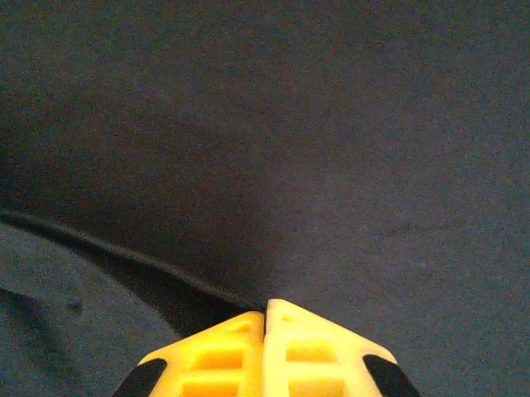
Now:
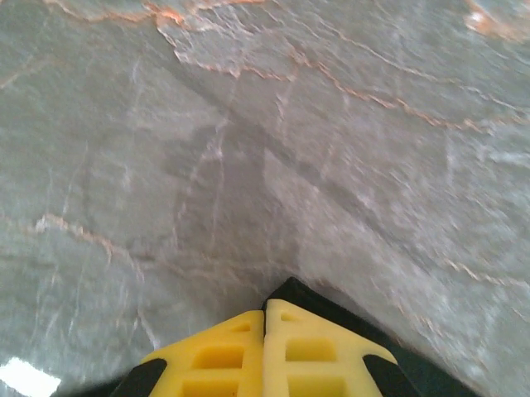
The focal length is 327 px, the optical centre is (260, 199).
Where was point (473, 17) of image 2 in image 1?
out of view
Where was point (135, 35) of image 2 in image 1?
out of view
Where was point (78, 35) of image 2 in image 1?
out of view
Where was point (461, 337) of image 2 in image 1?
out of view
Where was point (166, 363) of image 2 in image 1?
on the gripper
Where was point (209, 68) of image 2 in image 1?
out of view
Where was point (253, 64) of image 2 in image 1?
out of view
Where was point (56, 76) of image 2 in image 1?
out of view
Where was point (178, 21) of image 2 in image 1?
out of view
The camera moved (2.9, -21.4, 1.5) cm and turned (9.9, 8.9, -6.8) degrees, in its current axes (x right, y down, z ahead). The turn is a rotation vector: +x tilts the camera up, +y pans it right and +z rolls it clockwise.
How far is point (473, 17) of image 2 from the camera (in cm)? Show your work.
Same point in image 1: out of view, so can't triangulate
Estimated depth ≈ 10.2 cm
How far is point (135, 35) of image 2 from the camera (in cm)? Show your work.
Same point in image 1: out of view, so can't triangulate
Estimated depth ≈ 9.0 cm
